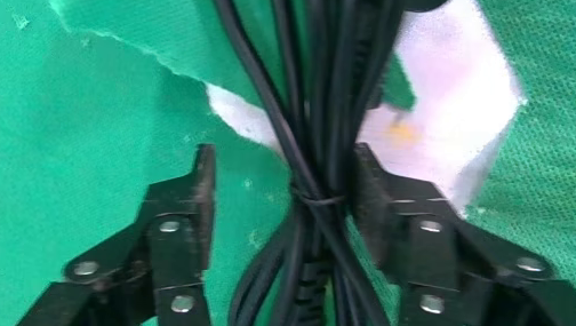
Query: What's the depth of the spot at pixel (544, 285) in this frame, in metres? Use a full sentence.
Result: The estimated depth of the spot at pixel (544, 285) from the camera is 0.104 m.
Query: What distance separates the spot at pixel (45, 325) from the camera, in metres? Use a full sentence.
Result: In this image, the depth of the spot at pixel (45, 325) is roughly 0.088 m.
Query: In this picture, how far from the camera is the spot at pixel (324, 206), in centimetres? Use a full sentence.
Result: The camera is separated from the spot at pixel (324, 206) by 15.2 cm.
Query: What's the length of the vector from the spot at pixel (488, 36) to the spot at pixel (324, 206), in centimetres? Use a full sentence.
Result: In the real scene, the spot at pixel (488, 36) and the spot at pixel (324, 206) are separated by 6.8 cm, point to point.
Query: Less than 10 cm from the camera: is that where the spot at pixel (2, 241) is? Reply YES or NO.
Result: NO
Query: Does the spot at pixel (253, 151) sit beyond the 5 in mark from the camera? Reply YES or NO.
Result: YES
